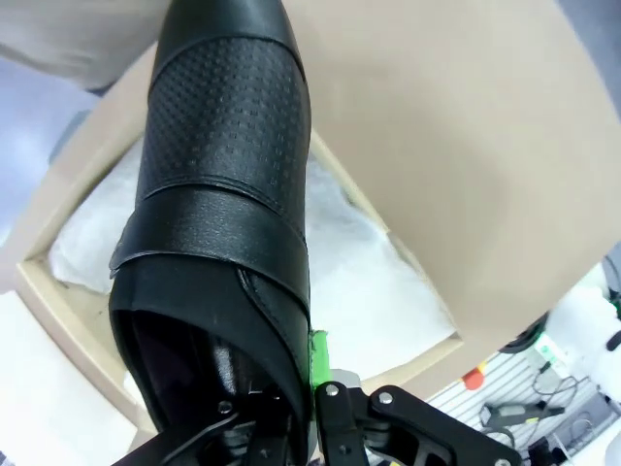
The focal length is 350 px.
Am I right that point (333, 419) is closer to the camera than point (217, 378), or not?
1) No
2) Yes
2
Am I right that point (469, 437) is closer to the camera than point (221, 162), or not?
1) Yes
2) No
1
i need the depth for point (277, 111)
1) 113 millimetres
2) 400 millimetres
3) 212 millimetres
1
Tell me the distance from the viewpoint to point (274, 276).
1) 94 millimetres
2) 51 millimetres
1
Given 49 millimetres, is point (291, 227) nearer the camera than that?
1) No
2) Yes
1
Give me the direct distance from point (469, 437) to point (221, 162).
1) 104 millimetres
2) 164 millimetres
1
